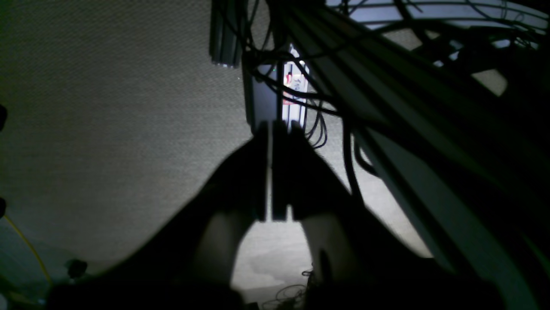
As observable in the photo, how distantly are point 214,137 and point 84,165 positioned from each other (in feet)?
1.321

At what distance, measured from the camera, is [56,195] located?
753 millimetres

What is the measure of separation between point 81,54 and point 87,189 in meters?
0.455

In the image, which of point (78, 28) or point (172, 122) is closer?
point (78, 28)

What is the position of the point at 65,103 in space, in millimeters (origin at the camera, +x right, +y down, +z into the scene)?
(-524, -133, 565)

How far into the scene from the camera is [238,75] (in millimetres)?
563

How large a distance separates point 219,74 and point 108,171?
0.476 metres

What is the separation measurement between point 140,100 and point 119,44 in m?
0.129

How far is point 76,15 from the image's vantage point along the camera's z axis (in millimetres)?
458

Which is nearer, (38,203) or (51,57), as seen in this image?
(51,57)

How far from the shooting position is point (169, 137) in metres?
0.658

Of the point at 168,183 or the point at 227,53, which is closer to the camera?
the point at 227,53

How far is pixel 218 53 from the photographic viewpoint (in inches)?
19.50

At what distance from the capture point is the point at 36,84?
1.736 ft

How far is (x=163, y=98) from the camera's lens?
58.2cm

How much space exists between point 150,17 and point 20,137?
503 millimetres

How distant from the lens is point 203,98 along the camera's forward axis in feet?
1.948

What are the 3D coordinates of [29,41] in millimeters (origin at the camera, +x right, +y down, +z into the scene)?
(-523, -242, 476)

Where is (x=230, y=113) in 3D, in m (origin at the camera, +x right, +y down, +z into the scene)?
(-0.131, -0.119, 0.627)

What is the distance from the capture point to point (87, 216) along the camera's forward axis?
0.832 meters

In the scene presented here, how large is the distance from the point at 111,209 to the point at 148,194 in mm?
161
